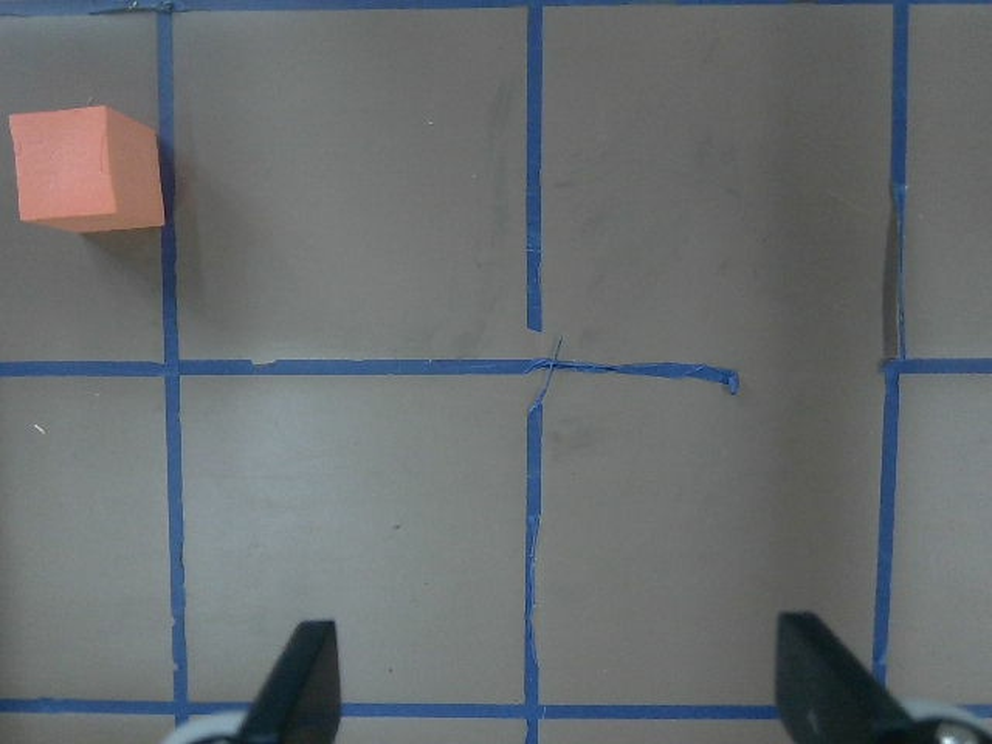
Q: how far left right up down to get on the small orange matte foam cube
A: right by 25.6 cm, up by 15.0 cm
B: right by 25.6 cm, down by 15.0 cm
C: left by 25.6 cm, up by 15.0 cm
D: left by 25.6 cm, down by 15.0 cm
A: C: left by 25.6 cm, up by 15.0 cm
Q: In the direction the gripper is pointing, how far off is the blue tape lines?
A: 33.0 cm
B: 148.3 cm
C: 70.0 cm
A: A: 33.0 cm
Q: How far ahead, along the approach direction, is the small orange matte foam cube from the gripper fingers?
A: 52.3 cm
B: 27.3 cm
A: B: 27.3 cm
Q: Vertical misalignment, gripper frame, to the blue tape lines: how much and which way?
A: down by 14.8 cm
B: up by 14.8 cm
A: B: up by 14.8 cm
